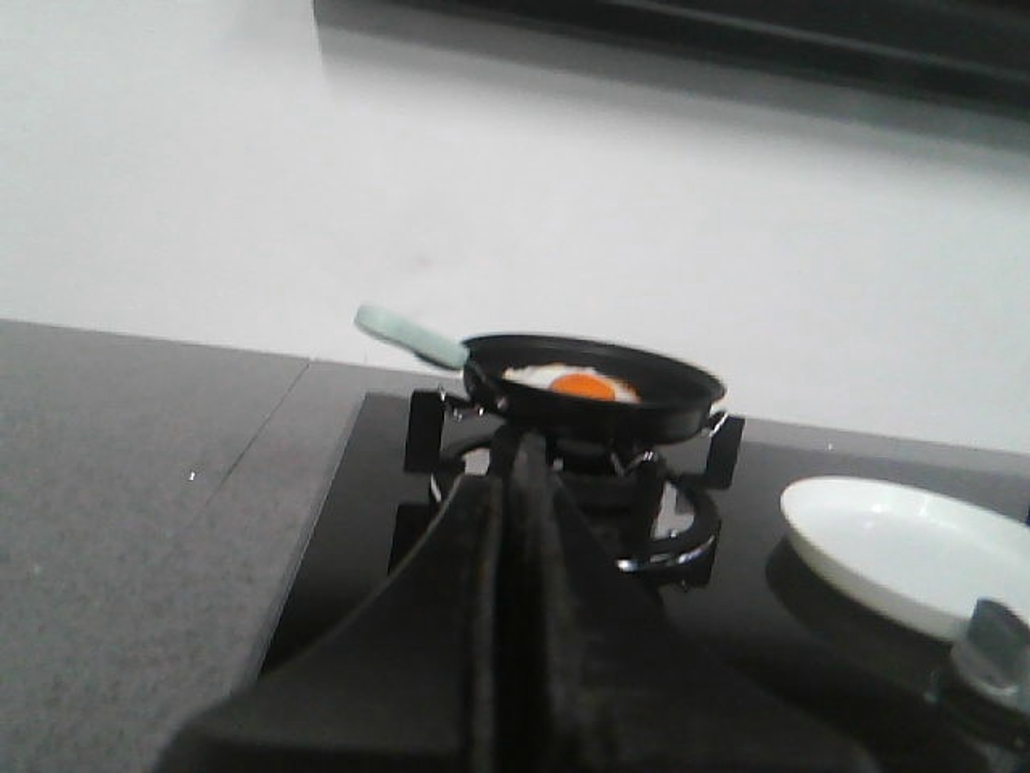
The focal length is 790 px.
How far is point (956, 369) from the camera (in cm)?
79.1
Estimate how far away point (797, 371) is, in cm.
78.0
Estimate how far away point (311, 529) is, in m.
0.419
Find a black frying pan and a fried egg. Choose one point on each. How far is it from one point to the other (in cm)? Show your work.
Black frying pan: at (670, 377), depth ≈ 52.0 cm
Fried egg: at (570, 379), depth ≈ 47.5 cm
Offset in the image plane ≈ 6.9 cm
Depth offset = 52.0 - 47.5 = 4.5 cm
Distance = √(offset in the image plane² + depth offset²) = √(6.9² + 4.5²) = 8.2 cm
